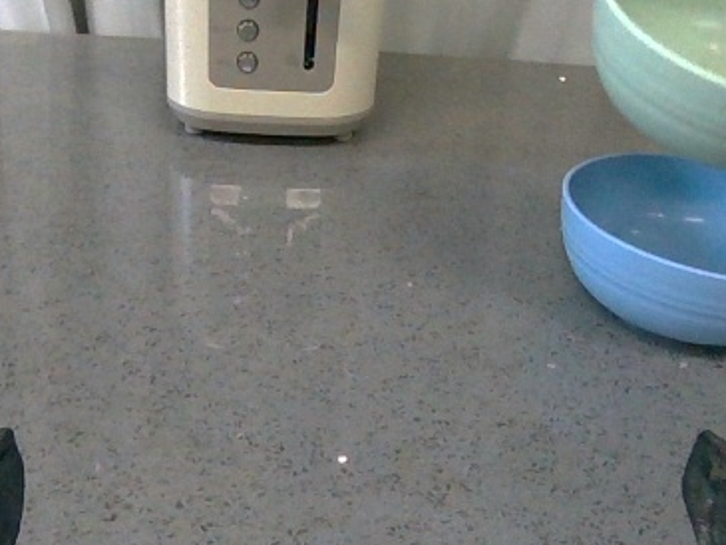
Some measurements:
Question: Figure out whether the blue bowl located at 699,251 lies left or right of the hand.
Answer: The lateral correction needed for the blue bowl located at 699,251 is to the right.

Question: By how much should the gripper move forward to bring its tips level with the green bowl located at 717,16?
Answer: Depth-wise, along the approach, the green bowl located at 717,16 lies in front of the fingers by 12.8 inches.

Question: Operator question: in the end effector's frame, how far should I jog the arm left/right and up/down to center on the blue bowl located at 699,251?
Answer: The in-plane displacement from the gripper axis to the blue bowl located at 699,251 amounts to 8.7 inches right and 4.9 inches down.

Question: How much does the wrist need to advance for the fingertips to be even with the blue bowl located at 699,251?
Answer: In the gripper's forward direction, the gap from the tips to the blue bowl located at 699,251 measures 11.8 inches.

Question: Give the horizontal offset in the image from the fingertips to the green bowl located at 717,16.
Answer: The horizontal offset in the image from the tool tip to the green bowl located at 717,16 is 8.3 inches right.

